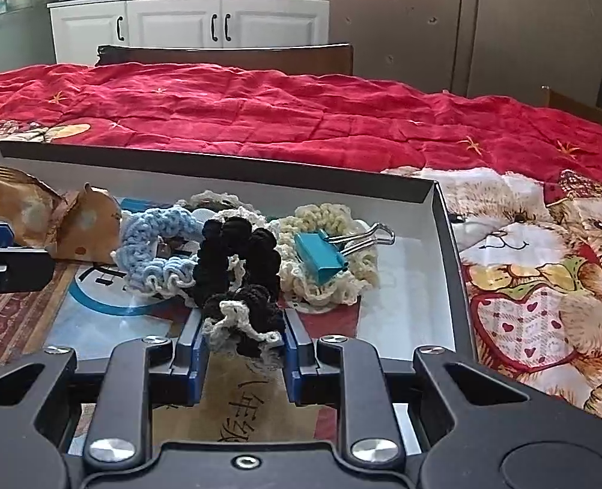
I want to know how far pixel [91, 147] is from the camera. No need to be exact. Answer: around 274 mm
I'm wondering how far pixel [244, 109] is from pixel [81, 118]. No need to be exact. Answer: around 178 mm
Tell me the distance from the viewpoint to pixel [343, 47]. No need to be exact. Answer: around 656 mm
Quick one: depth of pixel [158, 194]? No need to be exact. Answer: around 276 mm
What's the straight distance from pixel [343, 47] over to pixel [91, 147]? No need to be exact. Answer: around 501 mm
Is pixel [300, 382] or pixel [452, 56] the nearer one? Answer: pixel [300, 382]
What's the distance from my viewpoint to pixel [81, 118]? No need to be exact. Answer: around 421 mm
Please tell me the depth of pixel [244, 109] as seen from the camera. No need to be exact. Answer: around 426 mm
